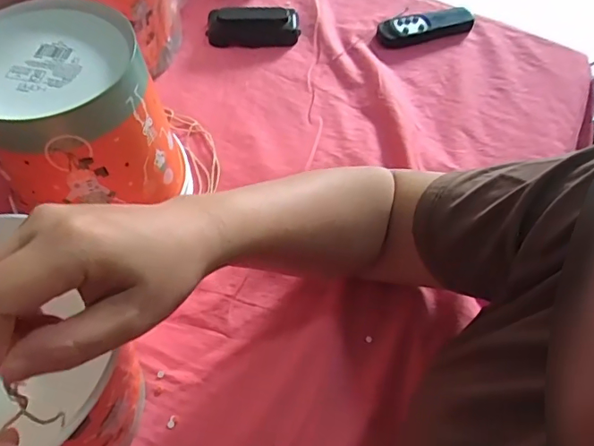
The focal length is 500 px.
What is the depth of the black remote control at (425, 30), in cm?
58.8
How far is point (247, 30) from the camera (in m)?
0.57
